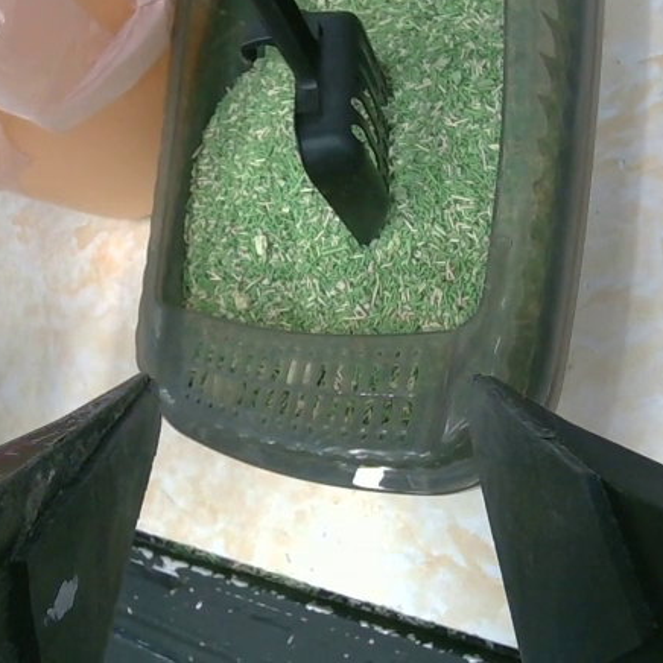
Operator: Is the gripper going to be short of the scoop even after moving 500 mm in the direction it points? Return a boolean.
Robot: False
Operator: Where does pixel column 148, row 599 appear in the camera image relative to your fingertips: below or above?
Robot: Below
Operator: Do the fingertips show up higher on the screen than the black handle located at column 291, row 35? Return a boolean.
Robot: False
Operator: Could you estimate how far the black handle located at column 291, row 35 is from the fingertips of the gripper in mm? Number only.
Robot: 173
